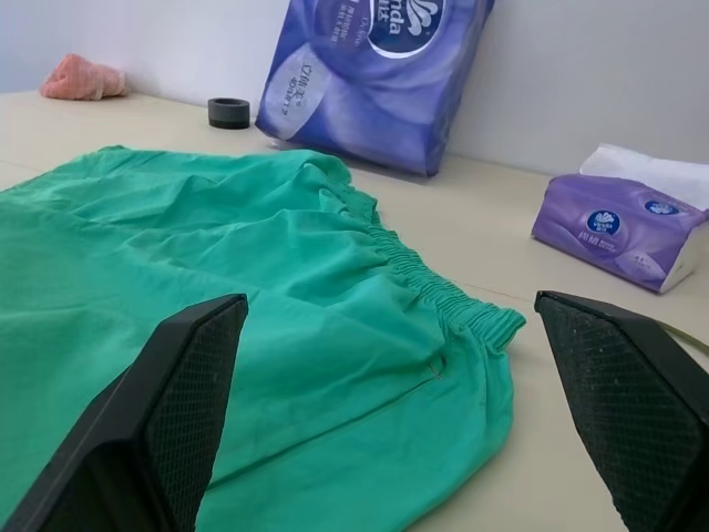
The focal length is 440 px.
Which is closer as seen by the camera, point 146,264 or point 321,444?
point 321,444

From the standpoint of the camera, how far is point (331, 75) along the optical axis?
478mm

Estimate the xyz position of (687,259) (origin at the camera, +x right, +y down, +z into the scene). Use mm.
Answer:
(263, -5, 336)

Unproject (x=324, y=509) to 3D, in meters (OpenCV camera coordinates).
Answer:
(-0.008, 0.084, 0.149)

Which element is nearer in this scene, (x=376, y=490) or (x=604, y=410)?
(x=604, y=410)

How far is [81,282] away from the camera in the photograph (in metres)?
0.253

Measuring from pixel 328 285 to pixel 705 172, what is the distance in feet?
1.173

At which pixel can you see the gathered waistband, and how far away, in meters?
[443, 296], 0.259 meters

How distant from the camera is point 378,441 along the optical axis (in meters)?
0.177

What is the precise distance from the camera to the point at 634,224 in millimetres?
328

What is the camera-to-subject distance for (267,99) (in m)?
0.502

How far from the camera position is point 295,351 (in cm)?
19.6

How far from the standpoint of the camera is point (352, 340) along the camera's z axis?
0.662ft

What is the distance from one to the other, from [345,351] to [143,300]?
122 millimetres

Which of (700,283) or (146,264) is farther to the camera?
(700,283)

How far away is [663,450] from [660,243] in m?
0.318

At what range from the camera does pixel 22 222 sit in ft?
0.906

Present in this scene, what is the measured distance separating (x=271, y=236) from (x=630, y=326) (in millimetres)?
247
